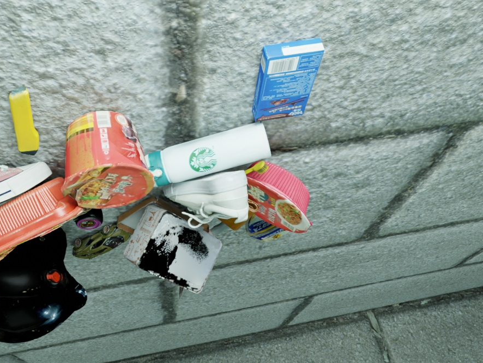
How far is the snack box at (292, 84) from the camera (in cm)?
76.5
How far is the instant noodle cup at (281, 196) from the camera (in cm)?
99.2
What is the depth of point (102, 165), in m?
0.721
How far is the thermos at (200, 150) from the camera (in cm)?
87.2
